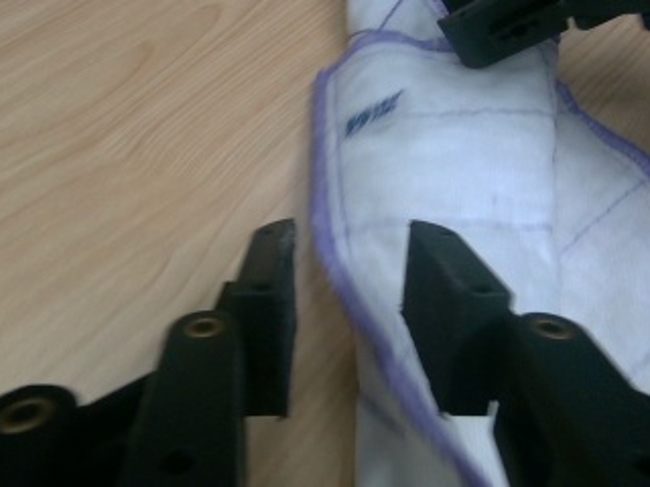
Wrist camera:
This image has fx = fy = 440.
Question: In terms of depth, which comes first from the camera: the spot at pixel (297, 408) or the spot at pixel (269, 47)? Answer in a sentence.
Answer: Looking at the spot at pixel (297, 408) and the spot at pixel (269, 47), what sits nearer the lens is the spot at pixel (297, 408).

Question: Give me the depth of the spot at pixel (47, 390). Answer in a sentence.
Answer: The scene depth at the spot at pixel (47, 390) is 6.0 centimetres.

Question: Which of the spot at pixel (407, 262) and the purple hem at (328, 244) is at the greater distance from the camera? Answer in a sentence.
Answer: In terms of distance to the camera, between the spot at pixel (407, 262) and the purple hem at (328, 244) the larger belongs to the purple hem at (328, 244).

